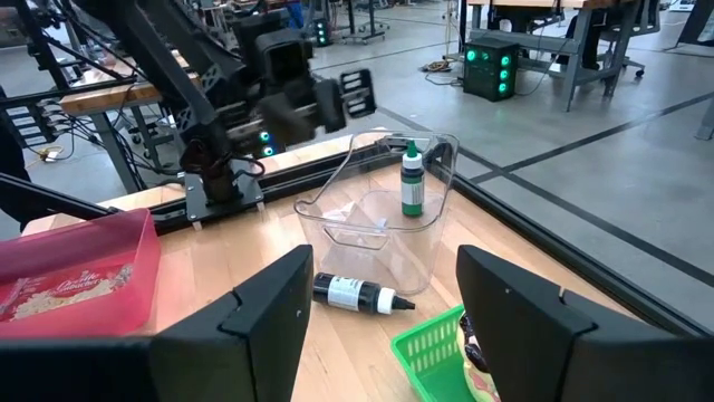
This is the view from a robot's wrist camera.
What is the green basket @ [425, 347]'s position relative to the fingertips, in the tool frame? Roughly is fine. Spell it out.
Right fifty-four millimetres; down one hundred ninety-two millimetres; forward one hundred seventy millimetres
